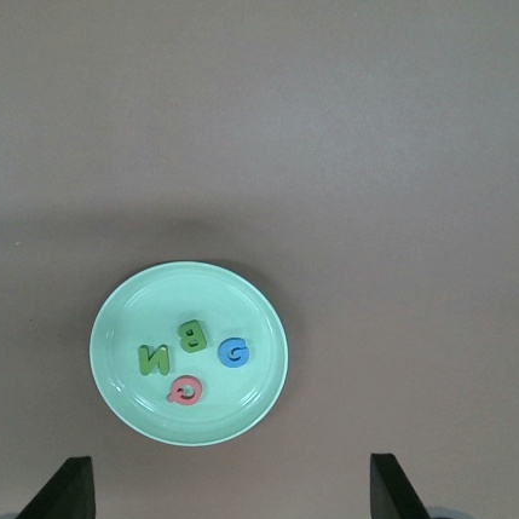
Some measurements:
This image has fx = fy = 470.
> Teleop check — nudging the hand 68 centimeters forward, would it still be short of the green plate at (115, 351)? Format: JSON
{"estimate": false}
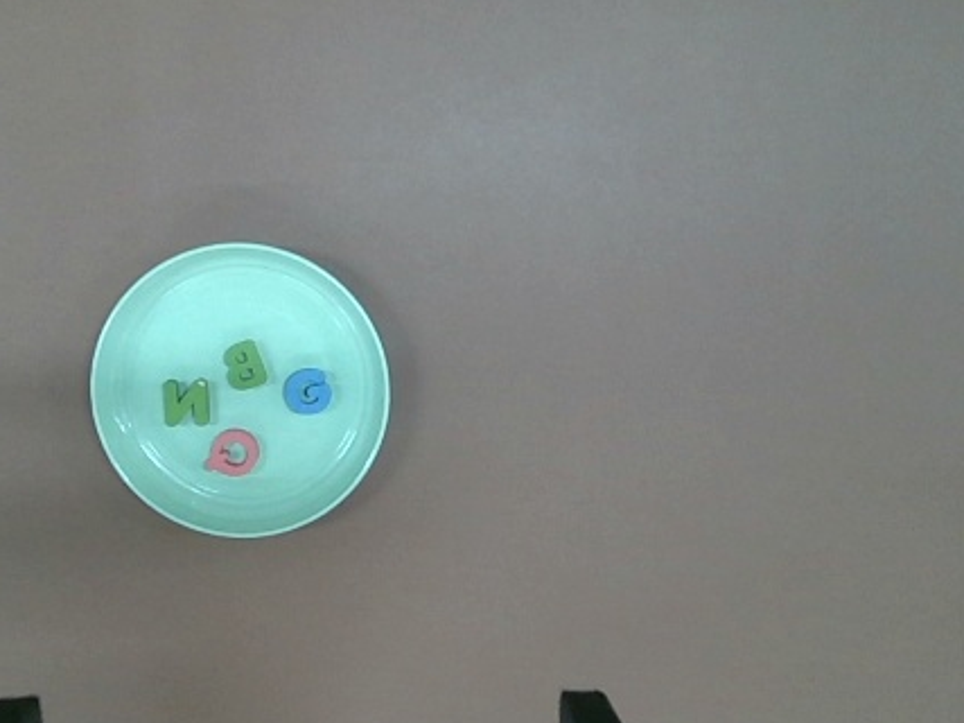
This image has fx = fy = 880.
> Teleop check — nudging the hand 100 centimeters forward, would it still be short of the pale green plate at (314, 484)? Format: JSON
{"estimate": false}
